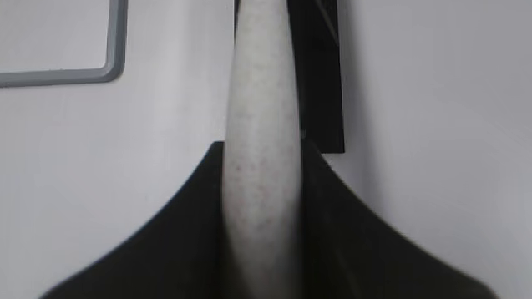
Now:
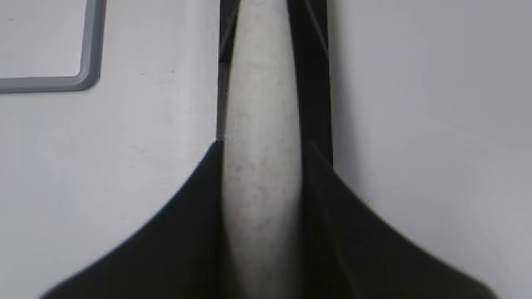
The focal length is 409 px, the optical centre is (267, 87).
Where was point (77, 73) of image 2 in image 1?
[102, 65]
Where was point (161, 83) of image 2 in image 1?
[180, 74]
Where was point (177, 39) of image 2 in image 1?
[194, 32]
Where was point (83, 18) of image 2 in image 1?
[107, 14]
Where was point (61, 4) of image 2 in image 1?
[86, 1]
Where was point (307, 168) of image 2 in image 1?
on the gripper
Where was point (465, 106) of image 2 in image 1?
[474, 93]
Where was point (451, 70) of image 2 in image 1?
[460, 58]
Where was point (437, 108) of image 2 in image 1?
[445, 95]
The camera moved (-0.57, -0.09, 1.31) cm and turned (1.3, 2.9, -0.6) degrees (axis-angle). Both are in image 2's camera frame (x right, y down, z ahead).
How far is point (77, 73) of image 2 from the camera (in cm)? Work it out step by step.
Same point in image 1: (102, 65)
Lens distortion: small
Without the rotation = (102, 65) rotated by (-1.3, -2.9, 0.6) degrees = (78, 72)
Shift in x = 78 - 77 = 1 px, too small to triangulate
Depth by eye ≈ 28.3 cm
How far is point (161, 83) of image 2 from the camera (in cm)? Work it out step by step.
Same point in image 1: (180, 74)
Lens distortion: small
Without the rotation = (180, 74) rotated by (-1.3, -2.9, 0.6) degrees = (158, 82)
Shift in x = 158 - 161 = -3 px, too small to triangulate
Depth by eye ≈ 28.7 cm
